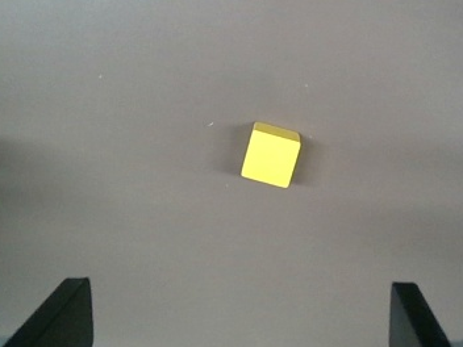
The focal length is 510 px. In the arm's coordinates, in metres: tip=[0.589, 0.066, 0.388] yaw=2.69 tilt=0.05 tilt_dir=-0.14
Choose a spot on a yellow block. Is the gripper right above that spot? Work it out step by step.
Yellow block: at (274, 146)
Going straight down, the gripper lands at: (284, 117)
Offset right in the picture ≈ -0.009 m
Offset up in the picture ≈ -0.023 m
Picture right, in the arm's axes = (cos(yaw), sin(yaw)) = (cos(2.69), sin(2.69)) = (-0.900, 0.436)
Picture up, in the arm's axes = (-sin(yaw), cos(yaw)) = (-0.436, -0.900)
Move = offset right × picture right + offset up × picture up = -0.009 × (-0.900, 0.436) + (-0.023) × (-0.436, -0.900) = (0.018, 0.017) m
Target = tip + move = (0.589, 0.066) + (0.018, 0.017) = (0.607, 0.083) m
Distance to move = √(0.018² + 0.017²) = 0.025 m
Lined up (within 0.02 m)? 0.025 ≥ 0.02, so no
